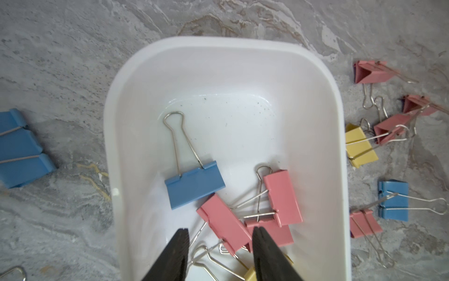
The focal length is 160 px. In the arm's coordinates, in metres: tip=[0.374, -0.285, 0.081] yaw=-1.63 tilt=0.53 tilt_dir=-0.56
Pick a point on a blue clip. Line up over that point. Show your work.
Blue clip: at (190, 185)
Going straight down, the gripper lands at: (205, 202)
Error right in the image ~ -0.013 m
Error up in the image ~ 0.015 m
Image right, in the arm's axes = (cos(yaw), sin(yaw)) = (cos(-1.63), sin(-1.63)) = (-0.059, -0.998)
Image up, in the arm's axes = (-sin(yaw), cos(yaw)) = (0.998, -0.059)
Move = error right * image right + error up * image up = -0.013 * (-0.059, -0.998) + 0.015 * (0.998, -0.059) = (0.016, 0.012) m
New position = tip + move = (0.374, -0.285) + (0.016, 0.012) = (0.390, -0.273) m
Distance to move = sqrt(0.016**2 + 0.012**2) = 0.02000 m
Lined up before moving (within 0.02 m)? 0.02000 >= 0.02, so no
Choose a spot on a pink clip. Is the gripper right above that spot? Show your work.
Pink clip: at (214, 212)
Going straight down, the gripper lands at: (205, 202)
Error right in the image ~ 0.007 m
Error up in the image ~ -0.008 m
Image right, in the arm's axes = (cos(yaw), sin(yaw)) = (cos(-1.63), sin(-1.63)) = (-0.059, -0.998)
Image up, in the arm's axes = (-sin(yaw), cos(yaw)) = (0.998, -0.059)
Move = error right * image right + error up * image up = 0.007 * (-0.059, -0.998) + (-0.008) * (0.998, -0.059) = (-0.008, -0.007) m
New position = tip + move = (0.374, -0.285) + (-0.008, -0.007) = (0.366, -0.292) m
Distance to move = sqrt((-0.008)**2 + (-0.007)**2) = 0.011 m
Lined up (within 0.02 m)? 0.011 < 0.02, so yes
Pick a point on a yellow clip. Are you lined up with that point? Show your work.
Yellow clip: at (356, 149)
Going straight down, the gripper lands at: (205, 202)
Error right in the image ~ 0.186 m
Error up in the image ~ 0.042 m
Image right, in the arm's axes = (cos(yaw), sin(yaw)) = (cos(-1.63), sin(-1.63)) = (-0.059, -0.998)
Image up, in the arm's axes = (-sin(yaw), cos(yaw)) = (0.998, -0.059)
Move = error right * image right + error up * image up = 0.186 * (-0.059, -0.998) + 0.042 * (0.998, -0.059) = (0.031, -0.188) m
New position = tip + move = (0.374, -0.285) + (0.031, -0.188) = (0.405, -0.473) m
Distance to move = sqrt(0.031**2 + (-0.188)**2) = 0.191 m
Lined up (within 0.02 m)? 0.191 >= 0.02, so no
